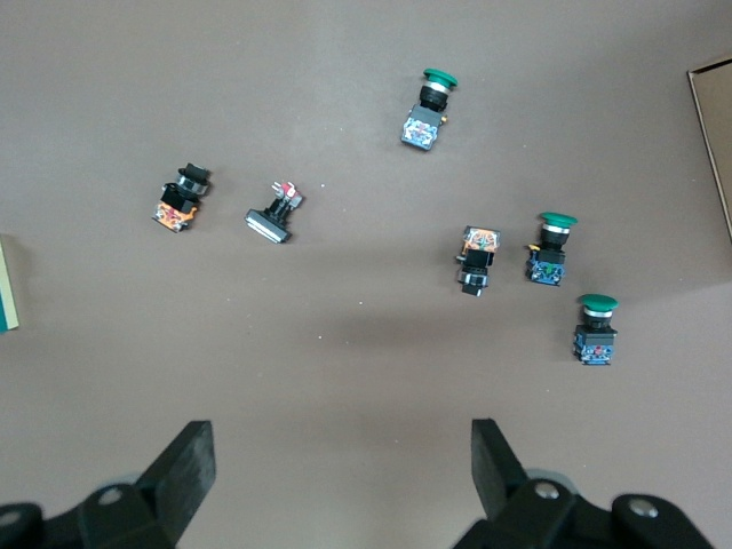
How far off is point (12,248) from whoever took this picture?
55.0 cm.

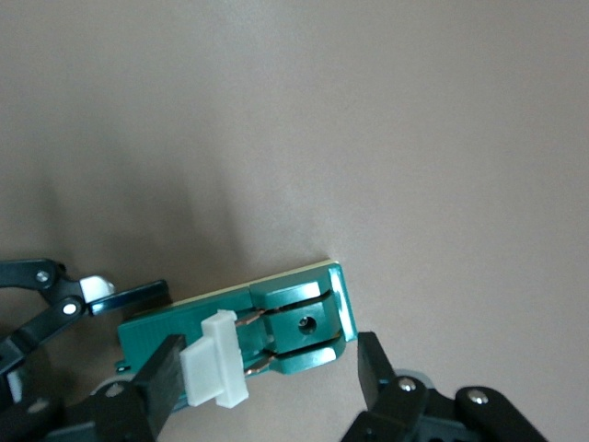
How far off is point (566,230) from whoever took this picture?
25.0 cm.

